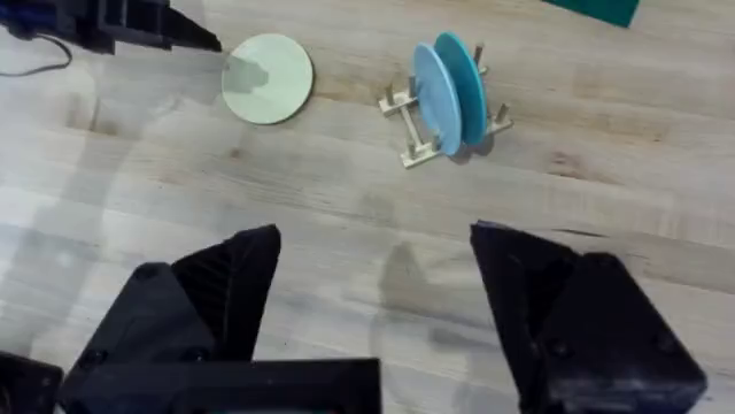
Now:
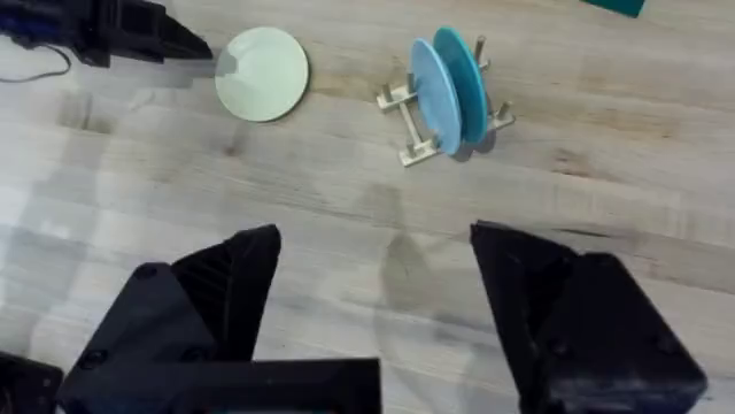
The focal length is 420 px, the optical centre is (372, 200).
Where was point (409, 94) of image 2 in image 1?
[410, 99]
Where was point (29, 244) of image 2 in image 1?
[32, 244]
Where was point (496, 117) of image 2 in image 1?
[494, 121]
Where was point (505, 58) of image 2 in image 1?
[502, 64]
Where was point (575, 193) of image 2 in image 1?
[571, 195]
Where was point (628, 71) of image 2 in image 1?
[621, 78]
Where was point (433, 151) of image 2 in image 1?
[433, 153]
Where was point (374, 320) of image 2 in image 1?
[377, 319]
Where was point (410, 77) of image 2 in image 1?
[412, 81]
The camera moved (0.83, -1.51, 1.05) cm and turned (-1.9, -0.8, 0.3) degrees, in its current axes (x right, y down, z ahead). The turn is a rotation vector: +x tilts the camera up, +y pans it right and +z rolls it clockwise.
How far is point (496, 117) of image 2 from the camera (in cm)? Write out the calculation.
Same point in image 1: (494, 121)
Lens distortion: small
Corrected for the turn = (494, 121) rotated by (1.9, 0.8, -0.3) degrees = (501, 105)
Parallax in y = 105 - 117 = -12 px
Pixels from centre = 105 - 200 = -95 px
Depth = (focal length × move down - pixels from centre × move ahead) / parallax = (420 × (-1.51) - (-95) × 1.05) / (-12) = (-634.2 - (-99.75)) / (-12) = -534.45 / (-12) = 44.5 cm
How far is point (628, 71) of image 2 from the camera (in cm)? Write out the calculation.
Same point in image 1: (621, 78)
Lens distortion: small
Corrected for the turn = (621, 78) rotated by (1.9, 0.8, -0.3) degrees = (631, 60)
Parallax in y = 60 - 71 = -11 px
Pixels from centre = 60 - 200 = -140 px
Depth = (focal length × move down - pixels from centre × move ahead) / parallax = (420 × (-1.51) - (-140) × 1.05) / (-11) = (-634.2 - (-147)) / (-11) = -487.2 / (-11) = 44.3 cm
